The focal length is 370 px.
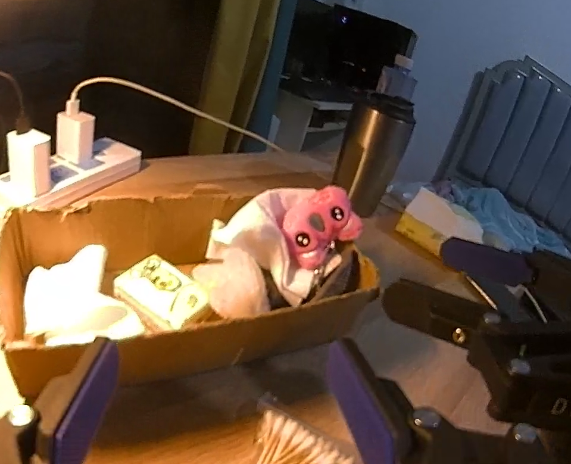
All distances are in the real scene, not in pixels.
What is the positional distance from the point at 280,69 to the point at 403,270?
88.3 cm

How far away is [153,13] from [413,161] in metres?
1.75

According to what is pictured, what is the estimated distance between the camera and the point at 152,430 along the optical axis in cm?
18.6

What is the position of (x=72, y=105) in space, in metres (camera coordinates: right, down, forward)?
(-0.233, -0.148, 0.342)

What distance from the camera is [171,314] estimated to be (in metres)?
0.23

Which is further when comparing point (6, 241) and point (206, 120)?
point (206, 120)

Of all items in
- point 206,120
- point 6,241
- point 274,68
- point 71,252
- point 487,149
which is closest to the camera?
point 6,241

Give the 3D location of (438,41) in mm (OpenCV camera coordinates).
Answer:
(926, -1085, 1768)

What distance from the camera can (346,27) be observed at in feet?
5.49

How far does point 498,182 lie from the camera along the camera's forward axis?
6.350 ft

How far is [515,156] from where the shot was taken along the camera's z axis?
1838mm

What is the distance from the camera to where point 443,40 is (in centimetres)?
175.8

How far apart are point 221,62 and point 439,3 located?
1601 millimetres

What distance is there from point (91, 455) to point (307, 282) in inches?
7.87

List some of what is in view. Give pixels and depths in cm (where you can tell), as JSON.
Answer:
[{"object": "bed", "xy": [538, 152]}, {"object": "pink plush toy", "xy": [321, 223], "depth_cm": 29.6}, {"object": "small yellow pack", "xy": [162, 289], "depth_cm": 24.8}, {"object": "cardboard box", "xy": [162, 223], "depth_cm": 28.1}]

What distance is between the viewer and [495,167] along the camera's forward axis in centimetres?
191.0

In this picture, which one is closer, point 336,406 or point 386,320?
point 336,406

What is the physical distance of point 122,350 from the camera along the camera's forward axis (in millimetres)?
165
